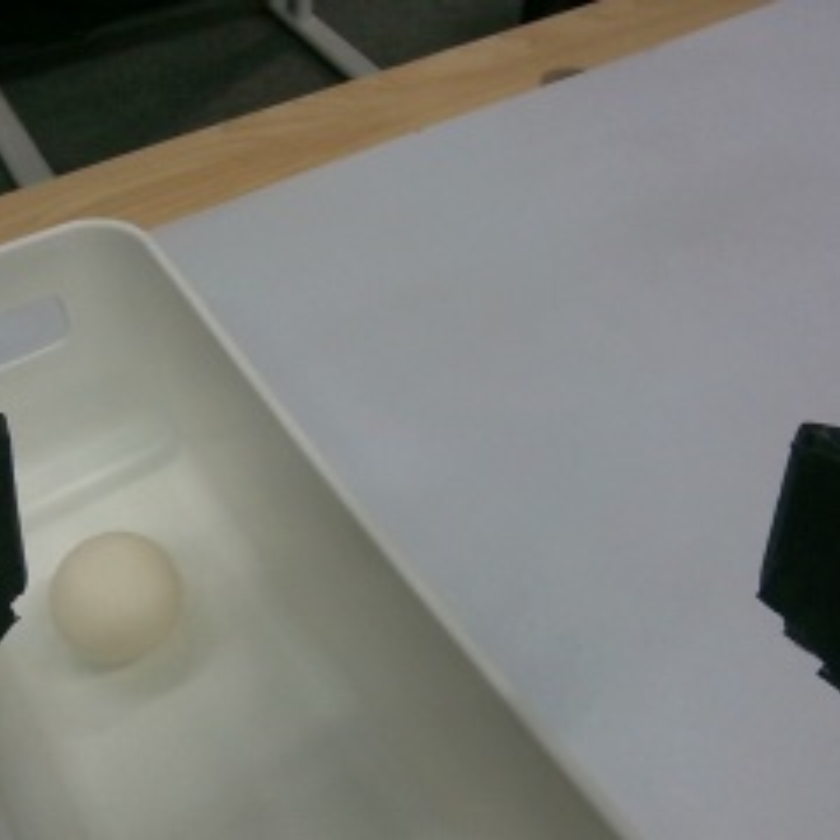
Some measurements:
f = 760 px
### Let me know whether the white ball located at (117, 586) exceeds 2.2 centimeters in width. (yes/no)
Yes

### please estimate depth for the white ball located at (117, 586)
23.0 centimeters

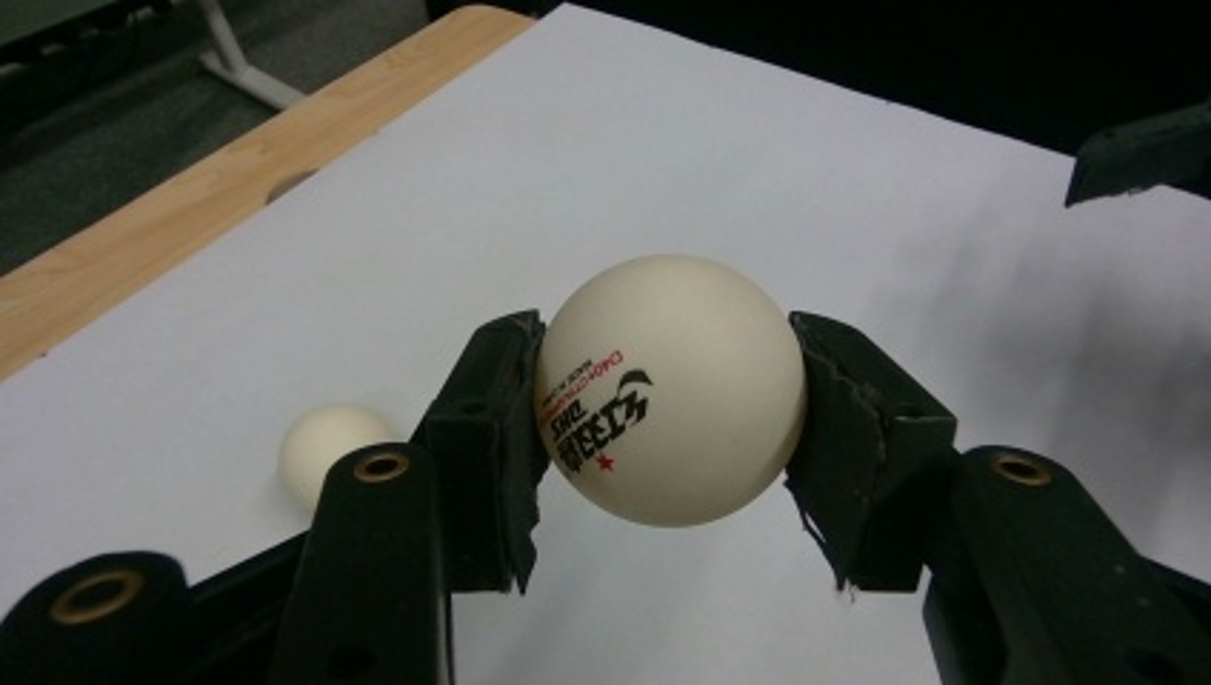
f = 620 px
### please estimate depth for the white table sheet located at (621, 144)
36.8 centimeters

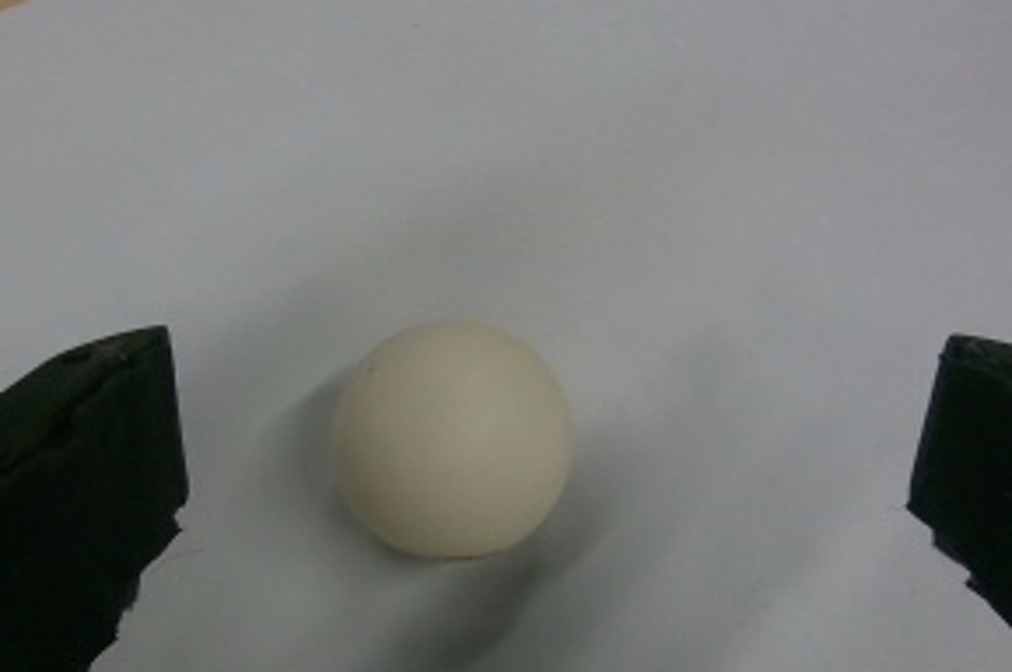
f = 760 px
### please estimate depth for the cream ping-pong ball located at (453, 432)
11.3 centimeters

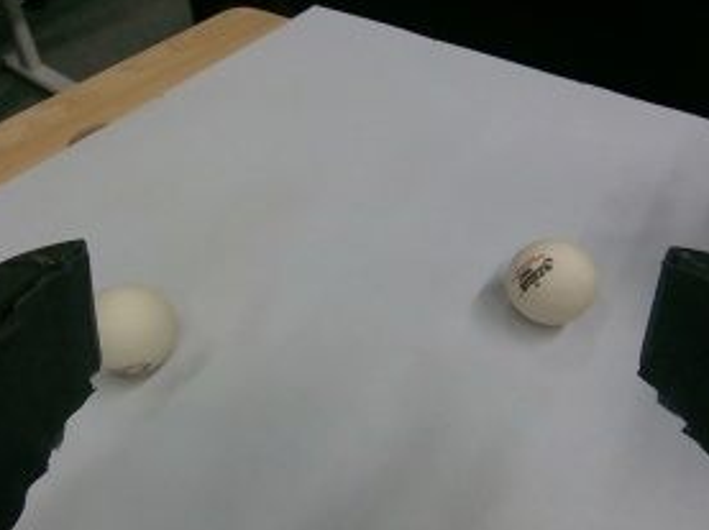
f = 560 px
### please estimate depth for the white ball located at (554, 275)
24.3 centimeters

